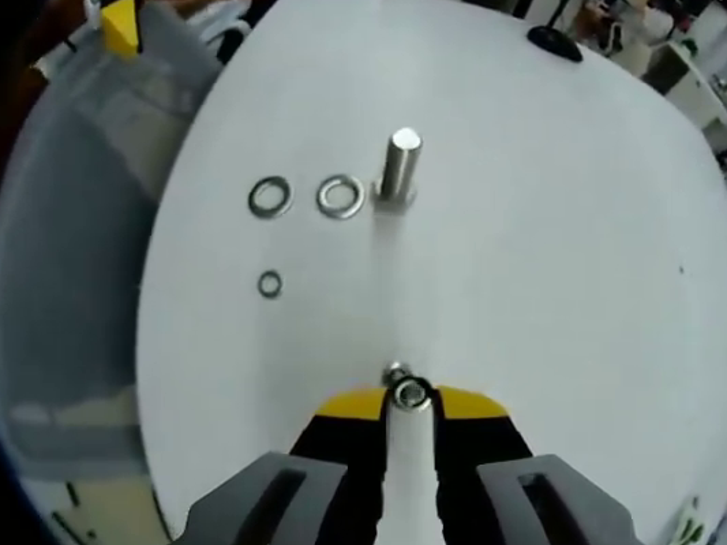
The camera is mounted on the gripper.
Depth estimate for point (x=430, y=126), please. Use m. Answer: Somewhere near 0.230 m.
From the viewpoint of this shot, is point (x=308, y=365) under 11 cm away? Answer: No.
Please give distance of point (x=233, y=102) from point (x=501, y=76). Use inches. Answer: Roughly 11.9 in in a straight line.
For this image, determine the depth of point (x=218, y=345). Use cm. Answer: It's 18.2 cm away.
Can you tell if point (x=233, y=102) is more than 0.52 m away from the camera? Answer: No.
